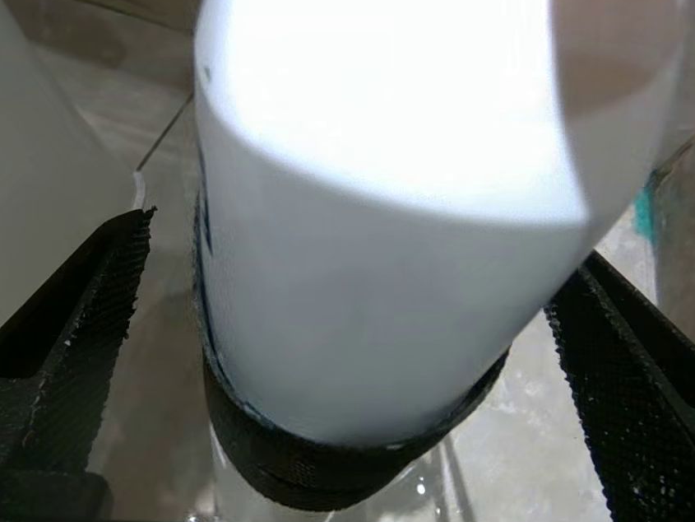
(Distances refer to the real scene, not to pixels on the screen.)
Input: Say how far pixel 620,490 is from pixel 110,460.
Output: They're about 21.1 cm apart.
Input: Tell me how far into the scene pixel 683,476 sits, measured from the camera.
Output: It's roughly 7.7 cm from the lens.
Input: What depth does the camera see pixel 229,505 at?
Output: Maybe 23.0 cm.
Input: What's the range from the camera to pixel 103,124?
Output: Roughly 33.1 cm from the viewpoint.
